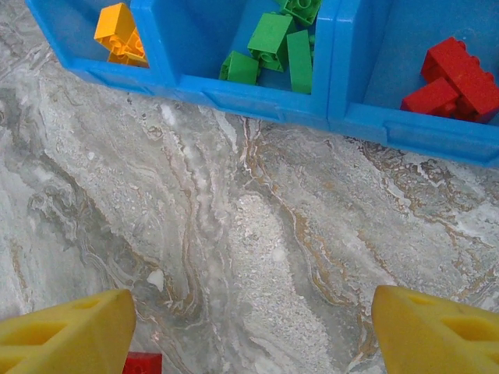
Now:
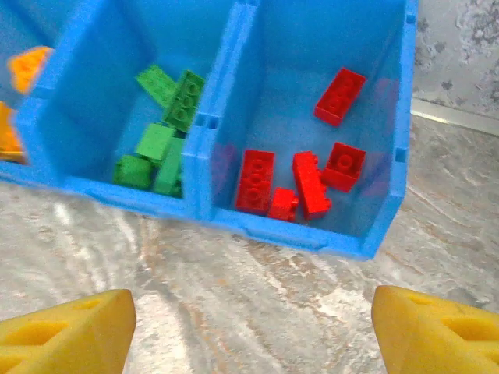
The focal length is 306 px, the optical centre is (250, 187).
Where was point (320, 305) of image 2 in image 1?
[456, 222]
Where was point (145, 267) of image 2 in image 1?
[246, 167]
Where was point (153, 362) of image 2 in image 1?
[252, 261]
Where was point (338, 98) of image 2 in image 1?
out of view
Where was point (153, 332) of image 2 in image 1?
[252, 232]
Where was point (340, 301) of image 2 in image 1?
[486, 220]
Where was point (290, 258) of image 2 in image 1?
[418, 164]
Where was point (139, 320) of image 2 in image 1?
[238, 220]
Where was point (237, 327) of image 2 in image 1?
[345, 237]
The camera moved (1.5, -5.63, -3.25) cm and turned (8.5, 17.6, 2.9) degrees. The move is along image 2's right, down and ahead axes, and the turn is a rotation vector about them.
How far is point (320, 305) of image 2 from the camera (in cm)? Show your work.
Same point in image 1: (456, 222)
Lens distortion: small
Without the rotation = (456, 222) rotated by (-8.5, -17.6, -2.9) degrees = (345, 254)
Parallax in y = 254 - 305 = -51 px
Pixels from centre = 254 - 187 = 67 px
Depth = (focal length * move down - pixels from centre * move ahead) / parallax = (306 * (-5.63) - 67 * (-3.25)) / (-51) = (-1722.78 - (-217.75)) / (-51) = -1505.03 / (-51) = 29.5 cm
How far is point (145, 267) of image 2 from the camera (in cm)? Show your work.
Same point in image 1: (246, 167)
Lens distortion: small
Without the rotation = (246, 167) rotated by (-8.5, -17.6, -2.9) degrees = (148, 216)
Parallax in y = 216 - 267 = -51 px
Pixels from centre = 216 - 187 = 29 px
Depth = (focal length * move down - pixels from centre * move ahead) / parallax = (306 * (-5.63) - 29 * (-3.25)) / (-51) = (-1722.78 - (-94.25)) / (-51) = -1628.53 / (-51) = 31.9 cm
